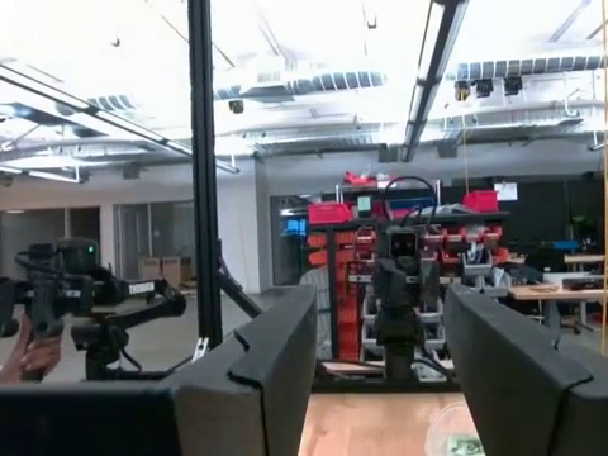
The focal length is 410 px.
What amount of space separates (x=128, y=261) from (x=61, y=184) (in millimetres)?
1356

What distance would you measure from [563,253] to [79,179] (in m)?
5.61

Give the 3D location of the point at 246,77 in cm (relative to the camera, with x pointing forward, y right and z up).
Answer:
(393.7, -53.4, 142.2)

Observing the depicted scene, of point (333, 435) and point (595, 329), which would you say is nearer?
point (333, 435)

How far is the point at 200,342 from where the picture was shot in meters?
0.79

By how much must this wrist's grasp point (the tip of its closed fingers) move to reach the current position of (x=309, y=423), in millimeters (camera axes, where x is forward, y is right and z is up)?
(523, -10, -284)

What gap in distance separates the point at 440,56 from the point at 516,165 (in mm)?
2176

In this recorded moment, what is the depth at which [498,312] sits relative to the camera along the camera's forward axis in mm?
83

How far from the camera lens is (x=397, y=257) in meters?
0.64

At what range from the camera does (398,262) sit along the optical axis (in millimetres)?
626

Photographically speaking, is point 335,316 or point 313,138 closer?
point 335,316

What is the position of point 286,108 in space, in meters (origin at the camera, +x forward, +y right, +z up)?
(4.758, -0.183, 1.381)

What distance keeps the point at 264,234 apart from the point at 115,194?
1.98 metres

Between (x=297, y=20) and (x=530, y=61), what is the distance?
7.028ft

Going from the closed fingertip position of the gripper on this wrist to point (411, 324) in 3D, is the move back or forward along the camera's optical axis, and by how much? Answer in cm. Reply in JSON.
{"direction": "forward", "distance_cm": 61.6}

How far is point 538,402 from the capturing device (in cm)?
6.1

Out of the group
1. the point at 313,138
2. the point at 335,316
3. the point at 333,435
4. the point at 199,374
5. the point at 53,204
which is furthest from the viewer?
the point at 53,204

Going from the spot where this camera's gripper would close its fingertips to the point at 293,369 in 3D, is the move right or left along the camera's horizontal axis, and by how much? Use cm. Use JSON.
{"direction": "left", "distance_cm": 2.2}

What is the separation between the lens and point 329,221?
2.80 meters

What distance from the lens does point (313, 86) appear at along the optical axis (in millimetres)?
3973

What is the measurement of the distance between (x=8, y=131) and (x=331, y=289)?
14.579ft

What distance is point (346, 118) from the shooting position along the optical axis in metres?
4.82

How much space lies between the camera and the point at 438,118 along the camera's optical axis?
4567 millimetres

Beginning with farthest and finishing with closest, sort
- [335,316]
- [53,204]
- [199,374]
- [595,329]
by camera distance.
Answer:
[53,204] → [595,329] → [335,316] → [199,374]

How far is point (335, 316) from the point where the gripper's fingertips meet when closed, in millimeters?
2691

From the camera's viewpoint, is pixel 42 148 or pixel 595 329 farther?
pixel 42 148

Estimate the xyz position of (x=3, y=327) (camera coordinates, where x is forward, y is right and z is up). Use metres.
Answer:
(0.695, -0.479, -0.159)
